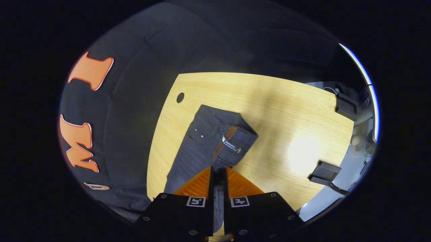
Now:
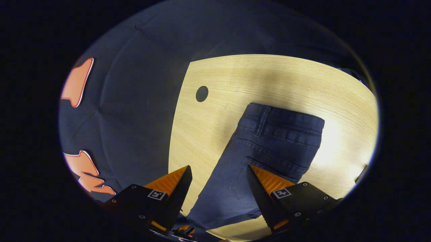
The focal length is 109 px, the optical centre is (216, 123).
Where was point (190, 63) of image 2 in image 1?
[179, 75]
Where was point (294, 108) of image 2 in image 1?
[229, 106]
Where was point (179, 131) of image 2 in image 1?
[162, 122]
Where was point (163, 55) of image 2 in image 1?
[160, 68]
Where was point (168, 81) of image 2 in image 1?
[160, 86]
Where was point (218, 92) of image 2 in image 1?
[190, 97]
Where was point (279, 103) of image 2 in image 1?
[221, 104]
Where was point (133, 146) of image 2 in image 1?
[127, 128]
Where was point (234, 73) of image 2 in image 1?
[202, 85]
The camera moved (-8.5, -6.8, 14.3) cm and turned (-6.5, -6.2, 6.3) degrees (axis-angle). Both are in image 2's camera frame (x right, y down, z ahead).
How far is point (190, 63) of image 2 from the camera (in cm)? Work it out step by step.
Same point in image 1: (179, 75)
Lens distortion: too large to triangulate
Depth ≈ 39.8 cm
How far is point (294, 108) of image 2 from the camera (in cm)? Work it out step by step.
Same point in image 1: (229, 106)
Lens distortion: too large to triangulate
Depth ≈ 16.9 cm
